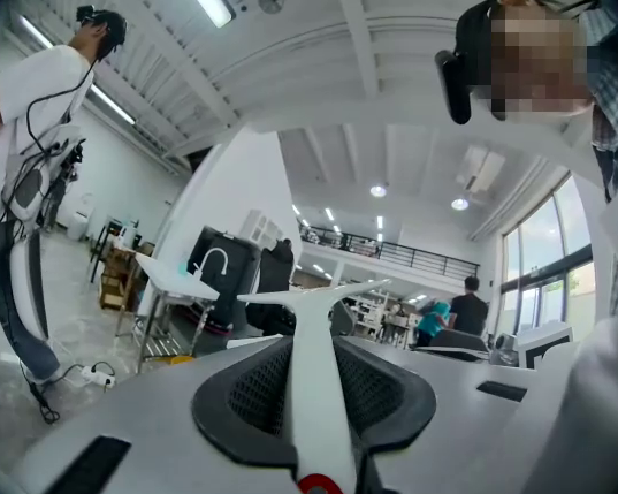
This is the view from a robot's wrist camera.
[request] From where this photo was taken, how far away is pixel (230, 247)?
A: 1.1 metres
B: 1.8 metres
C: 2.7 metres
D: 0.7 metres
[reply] B
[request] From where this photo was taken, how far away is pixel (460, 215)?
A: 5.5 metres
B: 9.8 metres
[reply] A
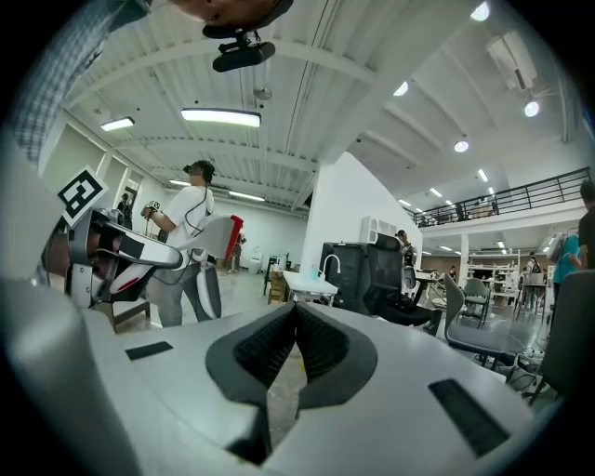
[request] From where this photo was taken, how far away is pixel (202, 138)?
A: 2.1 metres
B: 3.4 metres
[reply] A
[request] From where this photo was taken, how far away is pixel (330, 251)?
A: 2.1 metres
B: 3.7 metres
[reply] A
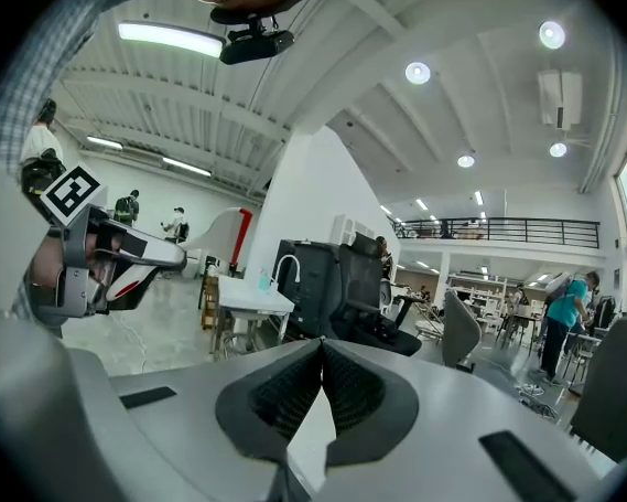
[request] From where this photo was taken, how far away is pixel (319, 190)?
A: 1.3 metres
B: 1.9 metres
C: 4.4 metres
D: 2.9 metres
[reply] D
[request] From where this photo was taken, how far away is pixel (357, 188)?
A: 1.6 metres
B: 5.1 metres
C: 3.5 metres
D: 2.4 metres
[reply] C
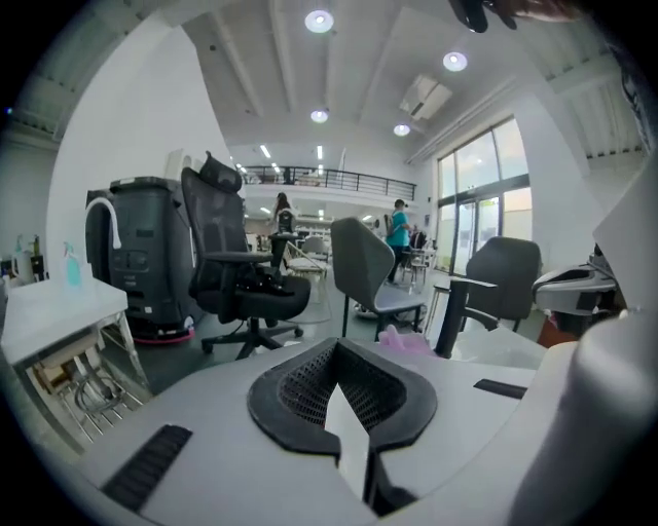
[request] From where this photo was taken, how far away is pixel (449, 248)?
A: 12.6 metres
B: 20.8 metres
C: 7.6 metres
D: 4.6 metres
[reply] D
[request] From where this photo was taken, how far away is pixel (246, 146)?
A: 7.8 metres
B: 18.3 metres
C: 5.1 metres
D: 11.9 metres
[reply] C
